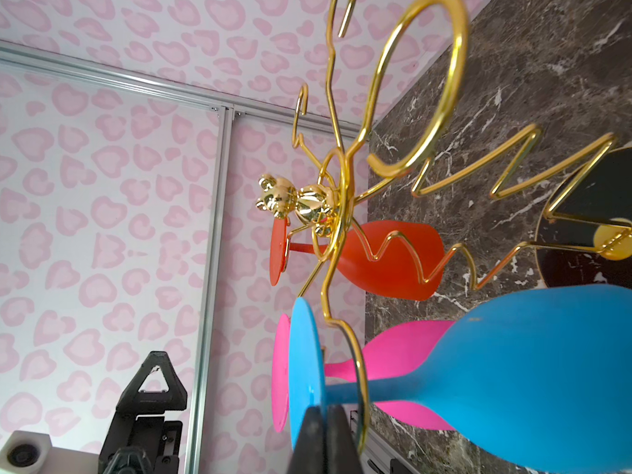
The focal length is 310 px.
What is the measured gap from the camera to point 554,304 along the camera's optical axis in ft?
0.452

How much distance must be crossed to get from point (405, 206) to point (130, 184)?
0.639 meters

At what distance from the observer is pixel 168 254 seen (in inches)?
29.45

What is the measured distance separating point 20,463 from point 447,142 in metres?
0.641

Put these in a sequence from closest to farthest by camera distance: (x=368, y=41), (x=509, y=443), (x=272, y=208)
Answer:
(x=509, y=443) < (x=272, y=208) < (x=368, y=41)

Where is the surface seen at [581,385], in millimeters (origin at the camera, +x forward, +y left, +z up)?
(115, -102, -53)

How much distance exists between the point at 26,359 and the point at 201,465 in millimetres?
424

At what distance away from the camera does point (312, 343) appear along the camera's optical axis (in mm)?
110

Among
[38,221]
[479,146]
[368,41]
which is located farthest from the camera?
[38,221]

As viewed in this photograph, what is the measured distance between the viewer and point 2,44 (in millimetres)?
684

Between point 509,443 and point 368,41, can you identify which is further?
point 368,41

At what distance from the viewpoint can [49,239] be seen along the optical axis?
27.06 inches

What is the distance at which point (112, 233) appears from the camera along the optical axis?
72.2cm

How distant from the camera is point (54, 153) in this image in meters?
0.711

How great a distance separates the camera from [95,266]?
0.703m

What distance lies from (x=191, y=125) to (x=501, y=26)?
0.683 m

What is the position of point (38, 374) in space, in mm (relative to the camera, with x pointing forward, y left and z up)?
(647, 581, -269)

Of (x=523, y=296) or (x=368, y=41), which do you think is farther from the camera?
(x=368, y=41)

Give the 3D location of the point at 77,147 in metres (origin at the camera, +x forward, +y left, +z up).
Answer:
(0.726, 0.548, 0.190)

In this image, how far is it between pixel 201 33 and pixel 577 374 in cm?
75.3

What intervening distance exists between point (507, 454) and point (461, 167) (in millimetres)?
452

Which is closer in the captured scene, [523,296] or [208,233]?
[523,296]

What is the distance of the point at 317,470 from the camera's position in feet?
0.220
